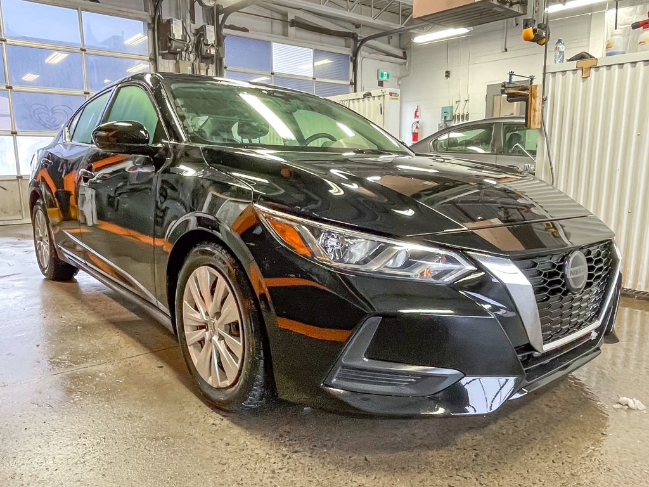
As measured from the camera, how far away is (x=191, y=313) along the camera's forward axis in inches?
70.5

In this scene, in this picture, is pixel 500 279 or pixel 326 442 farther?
pixel 326 442

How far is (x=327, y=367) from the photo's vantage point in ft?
4.31

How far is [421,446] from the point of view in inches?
61.1

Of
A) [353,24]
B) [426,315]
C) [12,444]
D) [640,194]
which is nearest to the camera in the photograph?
[426,315]

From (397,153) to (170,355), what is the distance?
1.48 m

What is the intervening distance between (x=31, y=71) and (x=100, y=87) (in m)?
1.04

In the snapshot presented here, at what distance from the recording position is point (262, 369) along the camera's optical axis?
4.98ft

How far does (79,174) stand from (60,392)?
126cm

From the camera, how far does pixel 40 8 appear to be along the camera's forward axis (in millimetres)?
7707

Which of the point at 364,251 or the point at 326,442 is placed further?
the point at 326,442

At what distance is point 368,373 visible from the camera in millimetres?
1294

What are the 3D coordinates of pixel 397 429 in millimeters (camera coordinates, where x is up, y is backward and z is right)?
(-646, -1647, 252)

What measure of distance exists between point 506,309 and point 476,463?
1.76 ft

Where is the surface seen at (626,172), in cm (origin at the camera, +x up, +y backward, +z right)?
(49, -325, 207)

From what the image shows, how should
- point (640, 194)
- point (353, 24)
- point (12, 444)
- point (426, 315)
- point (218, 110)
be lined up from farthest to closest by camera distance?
point (353, 24) > point (640, 194) > point (218, 110) > point (12, 444) > point (426, 315)

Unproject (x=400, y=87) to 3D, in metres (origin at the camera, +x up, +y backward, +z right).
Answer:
(4.62, -14.05, 2.26)

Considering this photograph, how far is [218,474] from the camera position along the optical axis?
55.3 inches

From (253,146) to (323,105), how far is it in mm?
898

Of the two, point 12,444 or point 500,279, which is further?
point 12,444

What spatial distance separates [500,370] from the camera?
129 cm

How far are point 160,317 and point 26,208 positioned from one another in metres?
7.28

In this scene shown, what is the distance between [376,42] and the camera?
41.8 ft
